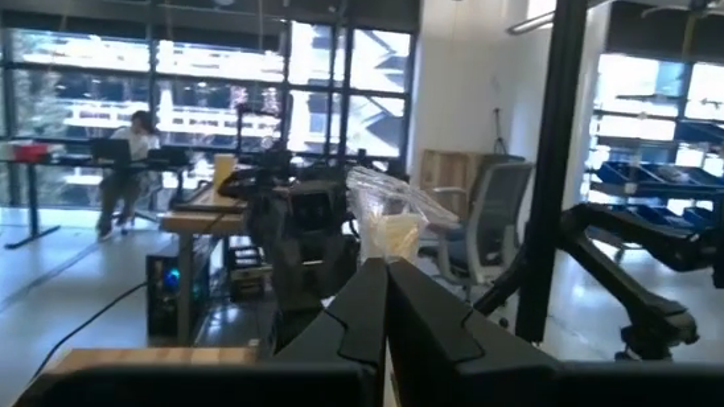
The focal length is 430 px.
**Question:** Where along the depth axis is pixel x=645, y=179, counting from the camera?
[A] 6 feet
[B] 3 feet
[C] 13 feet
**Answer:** C

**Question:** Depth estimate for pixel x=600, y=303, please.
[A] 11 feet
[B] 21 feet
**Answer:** A

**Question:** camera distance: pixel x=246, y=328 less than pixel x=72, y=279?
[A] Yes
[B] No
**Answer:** A

